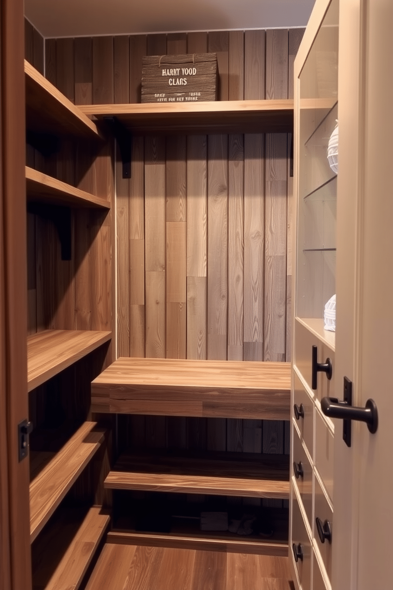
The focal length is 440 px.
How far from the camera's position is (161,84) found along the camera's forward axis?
6.73 feet

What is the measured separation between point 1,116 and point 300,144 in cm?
111

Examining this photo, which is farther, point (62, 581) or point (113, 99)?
point (113, 99)

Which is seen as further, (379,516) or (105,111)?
(105,111)

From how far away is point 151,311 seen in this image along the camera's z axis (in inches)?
91.5

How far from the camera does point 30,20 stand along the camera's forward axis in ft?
6.97

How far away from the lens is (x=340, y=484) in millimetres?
911

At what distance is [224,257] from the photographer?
2264 millimetres

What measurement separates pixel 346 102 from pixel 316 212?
2.09 feet

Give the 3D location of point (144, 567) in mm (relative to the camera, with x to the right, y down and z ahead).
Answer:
(-233, 1225, 1966)

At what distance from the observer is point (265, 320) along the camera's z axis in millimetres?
2252

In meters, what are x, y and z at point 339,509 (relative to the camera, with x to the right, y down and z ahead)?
(0.30, 0.45, 0.92)

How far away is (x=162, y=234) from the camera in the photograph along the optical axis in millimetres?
2297

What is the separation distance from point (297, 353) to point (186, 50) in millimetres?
1628

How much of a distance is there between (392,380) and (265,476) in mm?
1592

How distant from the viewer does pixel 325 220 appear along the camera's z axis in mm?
1393

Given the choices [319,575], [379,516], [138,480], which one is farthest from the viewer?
[138,480]

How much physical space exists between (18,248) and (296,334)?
1085 mm

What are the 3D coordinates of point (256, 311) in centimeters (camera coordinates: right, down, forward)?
(31, 8, 225)

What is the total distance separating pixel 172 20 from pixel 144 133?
1.76 feet

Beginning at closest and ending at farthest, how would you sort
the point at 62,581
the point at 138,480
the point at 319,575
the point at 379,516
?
the point at 379,516
the point at 319,575
the point at 62,581
the point at 138,480

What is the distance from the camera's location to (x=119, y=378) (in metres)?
2.00

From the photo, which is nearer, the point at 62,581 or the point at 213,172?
the point at 62,581
